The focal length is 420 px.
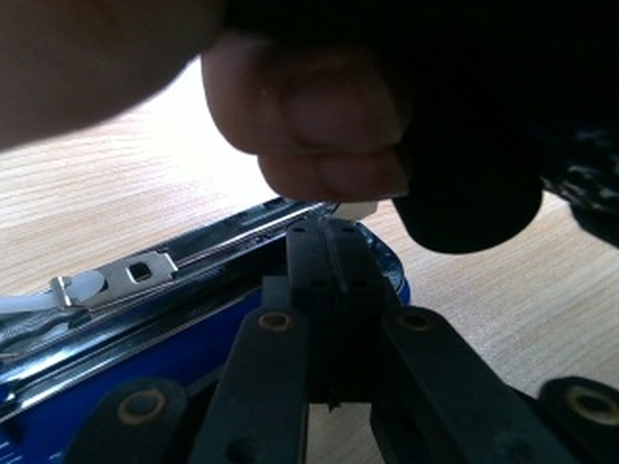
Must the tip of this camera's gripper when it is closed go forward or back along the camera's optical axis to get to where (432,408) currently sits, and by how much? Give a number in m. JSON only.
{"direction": "back", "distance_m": 0.053}

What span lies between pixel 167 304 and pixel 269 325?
0.102 feet

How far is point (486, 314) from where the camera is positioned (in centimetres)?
13.5

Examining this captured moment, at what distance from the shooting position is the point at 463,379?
65 millimetres

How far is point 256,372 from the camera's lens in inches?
2.51

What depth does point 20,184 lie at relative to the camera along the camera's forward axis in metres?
0.166

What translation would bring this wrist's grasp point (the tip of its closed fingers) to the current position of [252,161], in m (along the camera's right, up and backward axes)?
(-0.027, 0.040, -0.080)

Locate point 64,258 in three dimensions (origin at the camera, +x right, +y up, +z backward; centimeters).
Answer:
(-8.4, -0.9, -13.7)

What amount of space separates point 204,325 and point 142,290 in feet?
0.054

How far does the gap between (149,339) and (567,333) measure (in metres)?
0.121

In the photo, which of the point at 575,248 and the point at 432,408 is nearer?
the point at 432,408

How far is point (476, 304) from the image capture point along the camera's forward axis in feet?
0.454

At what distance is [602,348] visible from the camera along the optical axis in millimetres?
129

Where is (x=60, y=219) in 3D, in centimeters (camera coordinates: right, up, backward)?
(-9.4, 0.5, -15.1)

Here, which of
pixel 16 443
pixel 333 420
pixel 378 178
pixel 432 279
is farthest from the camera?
pixel 432 279

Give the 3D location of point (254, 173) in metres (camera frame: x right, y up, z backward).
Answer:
(-0.025, 0.026, -0.187)

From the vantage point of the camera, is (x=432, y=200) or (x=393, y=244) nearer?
(x=432, y=200)

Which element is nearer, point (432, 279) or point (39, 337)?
point (39, 337)

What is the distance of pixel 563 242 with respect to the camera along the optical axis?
6.57 inches

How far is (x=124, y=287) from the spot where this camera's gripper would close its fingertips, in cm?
4.8

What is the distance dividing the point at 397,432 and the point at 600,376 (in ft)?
0.255

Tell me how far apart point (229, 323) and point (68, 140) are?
0.153 m

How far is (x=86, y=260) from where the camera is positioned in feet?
0.448

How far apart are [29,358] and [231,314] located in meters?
0.043

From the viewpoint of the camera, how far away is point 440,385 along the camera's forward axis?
6.4 cm

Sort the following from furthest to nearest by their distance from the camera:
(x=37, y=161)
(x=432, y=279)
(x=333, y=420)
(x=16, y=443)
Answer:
(x=37, y=161)
(x=432, y=279)
(x=333, y=420)
(x=16, y=443)

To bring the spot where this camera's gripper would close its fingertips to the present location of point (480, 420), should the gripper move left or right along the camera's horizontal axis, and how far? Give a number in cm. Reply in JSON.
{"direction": "right", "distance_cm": 2.2}
